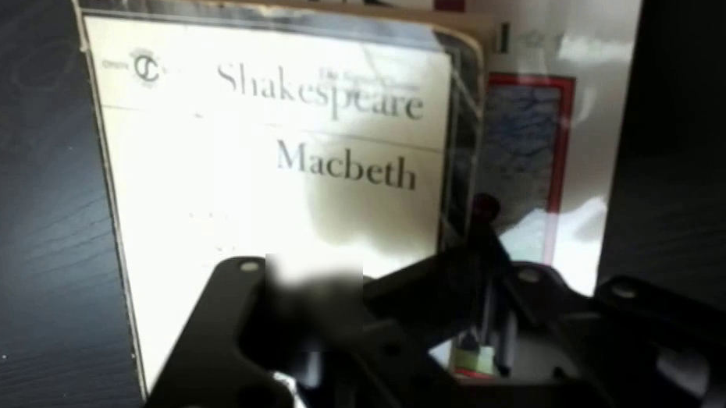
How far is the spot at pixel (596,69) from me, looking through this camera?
15 cm
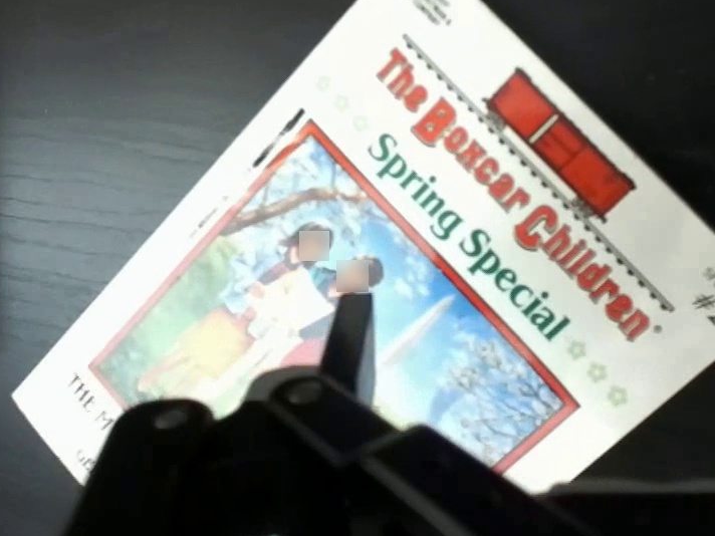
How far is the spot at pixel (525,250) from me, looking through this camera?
19 cm
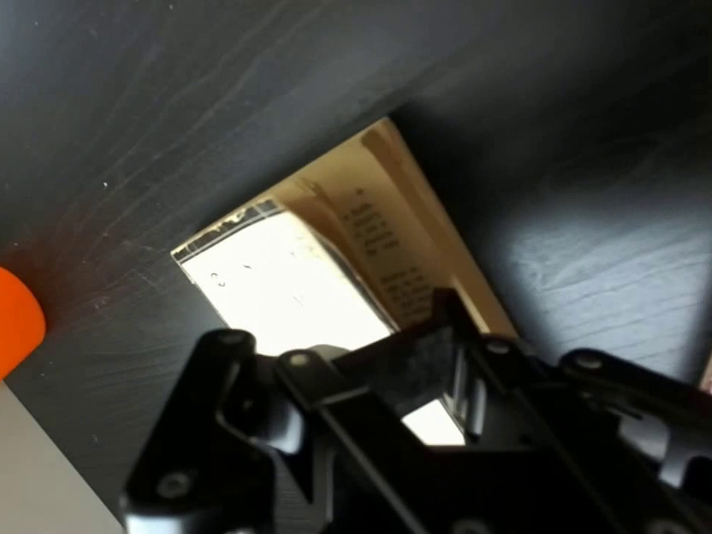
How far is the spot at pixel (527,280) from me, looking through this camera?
18 cm
